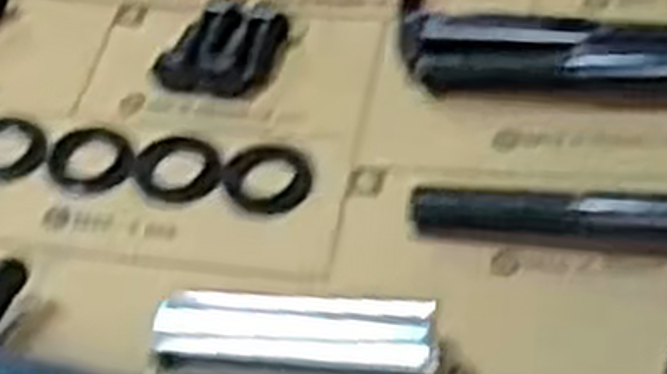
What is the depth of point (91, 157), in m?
0.287
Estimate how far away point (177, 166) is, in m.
0.284
